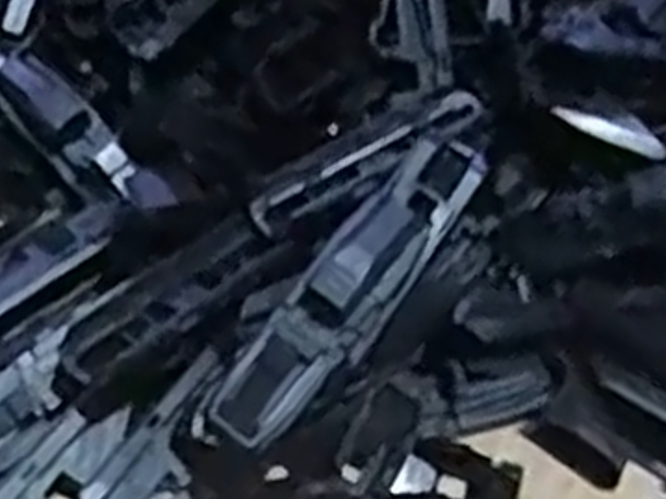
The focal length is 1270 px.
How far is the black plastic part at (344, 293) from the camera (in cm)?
32.8
